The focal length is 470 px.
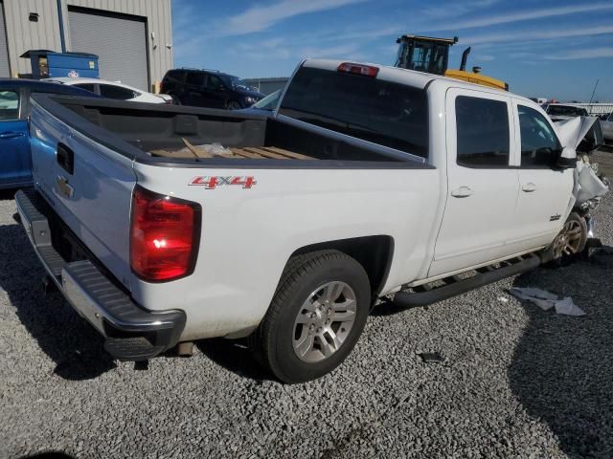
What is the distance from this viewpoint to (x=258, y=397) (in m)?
2.78

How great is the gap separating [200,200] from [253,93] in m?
17.0

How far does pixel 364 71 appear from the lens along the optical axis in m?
3.65

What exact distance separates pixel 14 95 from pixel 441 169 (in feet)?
17.9

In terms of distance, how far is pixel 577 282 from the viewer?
16.6ft

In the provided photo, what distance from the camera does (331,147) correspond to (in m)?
3.65

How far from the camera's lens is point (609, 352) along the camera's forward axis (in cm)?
366

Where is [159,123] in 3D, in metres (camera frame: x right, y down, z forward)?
(-1.18, -0.85, 3.77)

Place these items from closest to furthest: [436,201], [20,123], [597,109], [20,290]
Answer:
[436,201], [20,290], [20,123], [597,109]

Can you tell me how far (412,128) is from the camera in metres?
3.26

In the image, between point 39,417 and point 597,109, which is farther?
point 597,109

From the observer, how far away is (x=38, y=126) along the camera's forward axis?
3.12 m

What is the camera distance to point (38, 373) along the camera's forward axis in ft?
9.16

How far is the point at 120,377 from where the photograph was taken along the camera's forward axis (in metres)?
2.84

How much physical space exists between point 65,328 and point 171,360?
0.85 m

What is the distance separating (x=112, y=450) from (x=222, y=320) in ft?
2.72

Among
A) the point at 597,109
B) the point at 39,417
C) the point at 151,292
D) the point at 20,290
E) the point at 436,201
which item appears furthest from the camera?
the point at 597,109

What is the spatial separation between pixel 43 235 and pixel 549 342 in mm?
3786

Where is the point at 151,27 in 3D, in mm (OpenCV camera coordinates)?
(-7462, -9772, 22594)

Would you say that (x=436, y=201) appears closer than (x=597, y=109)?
Yes

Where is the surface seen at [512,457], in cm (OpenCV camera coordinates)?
(110, 122, 250)

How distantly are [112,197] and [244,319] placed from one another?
34.6 inches

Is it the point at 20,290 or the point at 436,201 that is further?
the point at 20,290
